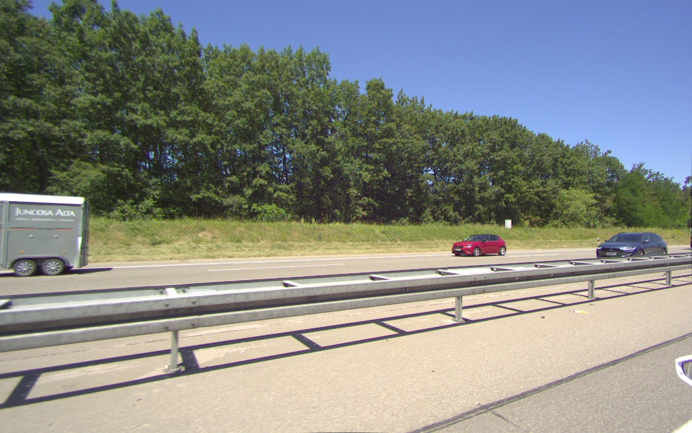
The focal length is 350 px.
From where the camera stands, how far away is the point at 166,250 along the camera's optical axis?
2061 cm

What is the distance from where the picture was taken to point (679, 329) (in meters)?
5.23

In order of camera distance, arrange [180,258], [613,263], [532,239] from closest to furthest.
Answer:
[613,263] < [180,258] < [532,239]

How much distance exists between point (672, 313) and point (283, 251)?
19.9 meters

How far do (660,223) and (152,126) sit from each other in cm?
8727

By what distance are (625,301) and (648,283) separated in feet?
10.7

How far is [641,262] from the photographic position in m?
8.23

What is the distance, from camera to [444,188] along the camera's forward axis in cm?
5000

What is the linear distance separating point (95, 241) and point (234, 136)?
84.0ft

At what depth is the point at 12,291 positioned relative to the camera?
26.6 ft

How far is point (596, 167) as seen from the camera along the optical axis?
70.3 meters

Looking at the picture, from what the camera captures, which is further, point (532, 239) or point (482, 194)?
point (482, 194)

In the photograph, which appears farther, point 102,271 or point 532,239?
point 532,239

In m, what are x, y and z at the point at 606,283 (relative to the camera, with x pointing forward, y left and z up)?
(9.17, -6.65, -1.58)

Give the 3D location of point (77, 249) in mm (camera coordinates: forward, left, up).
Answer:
(12539, 9593, -1018)

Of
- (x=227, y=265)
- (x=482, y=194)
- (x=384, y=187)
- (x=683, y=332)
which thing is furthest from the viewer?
(x=482, y=194)

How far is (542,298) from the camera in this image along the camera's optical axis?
23.2ft

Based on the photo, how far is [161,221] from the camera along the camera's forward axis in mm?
23431

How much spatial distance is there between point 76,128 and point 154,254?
16.3 meters

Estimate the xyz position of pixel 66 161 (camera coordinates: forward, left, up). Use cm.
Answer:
(3304, 2630, 516)

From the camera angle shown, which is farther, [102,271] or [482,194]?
[482,194]

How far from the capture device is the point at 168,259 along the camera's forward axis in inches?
735

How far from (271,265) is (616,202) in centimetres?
8542
